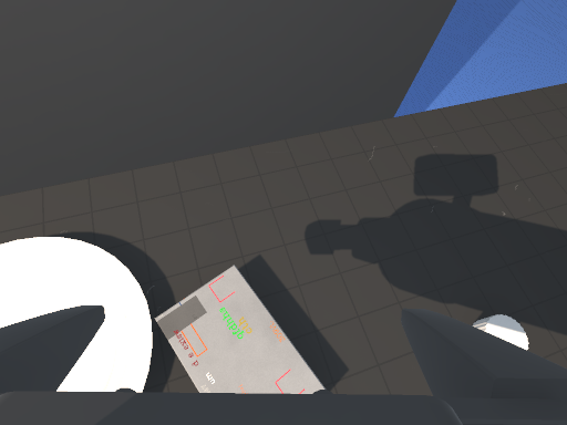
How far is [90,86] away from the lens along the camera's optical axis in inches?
23.11

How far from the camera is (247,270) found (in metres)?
0.299

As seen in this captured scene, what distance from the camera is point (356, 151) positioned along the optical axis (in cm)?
37.2

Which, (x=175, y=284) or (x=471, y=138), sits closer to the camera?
(x=175, y=284)

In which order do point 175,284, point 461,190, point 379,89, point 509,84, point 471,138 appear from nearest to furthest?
point 175,284
point 461,190
point 471,138
point 379,89
point 509,84

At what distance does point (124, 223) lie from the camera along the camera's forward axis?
12.12 inches

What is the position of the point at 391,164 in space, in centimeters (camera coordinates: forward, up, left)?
(36.9, 5.2, -11.6)

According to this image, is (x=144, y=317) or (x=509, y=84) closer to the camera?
(x=144, y=317)

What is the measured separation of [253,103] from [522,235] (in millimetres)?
567

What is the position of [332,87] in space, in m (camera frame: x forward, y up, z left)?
(0.782, 0.285, -0.113)

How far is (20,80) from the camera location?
0.539 metres

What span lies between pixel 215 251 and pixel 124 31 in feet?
1.392

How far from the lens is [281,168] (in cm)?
35.2

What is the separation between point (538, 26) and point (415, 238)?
251.3 cm

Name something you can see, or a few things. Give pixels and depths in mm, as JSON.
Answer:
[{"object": "plate", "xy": [76, 281], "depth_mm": 272}, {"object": "box", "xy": [234, 341], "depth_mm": 238}, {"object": "cap", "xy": [504, 329], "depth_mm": 274}]

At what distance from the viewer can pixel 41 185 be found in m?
0.756

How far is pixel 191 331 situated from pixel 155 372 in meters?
0.051

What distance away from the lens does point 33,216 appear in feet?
0.993
